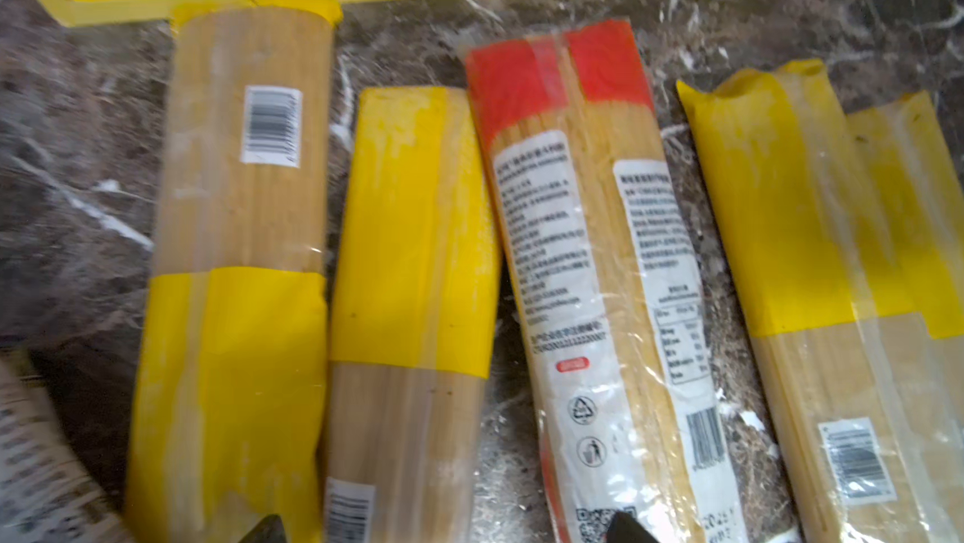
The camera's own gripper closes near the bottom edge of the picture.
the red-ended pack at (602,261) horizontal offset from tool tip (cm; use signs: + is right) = +7
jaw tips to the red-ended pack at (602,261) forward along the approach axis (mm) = 89
